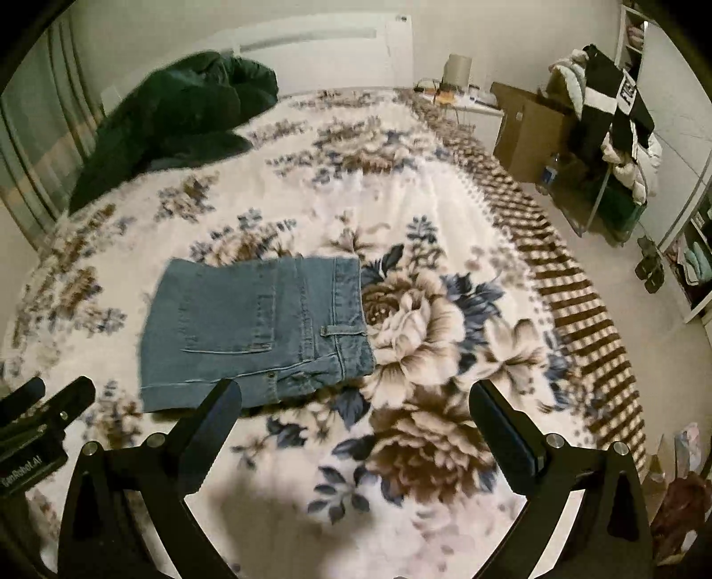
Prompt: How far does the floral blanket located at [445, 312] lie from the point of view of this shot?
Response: The camera is 283 mm from the floral blanket located at [445, 312].

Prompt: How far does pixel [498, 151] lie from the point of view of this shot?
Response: The camera is 1281 mm from pixel [498, 151].

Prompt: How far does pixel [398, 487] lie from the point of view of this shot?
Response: The camera is 194 mm from pixel [398, 487].

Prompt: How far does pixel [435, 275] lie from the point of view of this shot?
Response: The camera is 310 mm from pixel [435, 275].

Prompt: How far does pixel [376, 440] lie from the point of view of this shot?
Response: The camera is 218 mm from pixel [376, 440].

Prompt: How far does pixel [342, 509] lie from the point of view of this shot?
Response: The camera is 187 mm from pixel [342, 509].

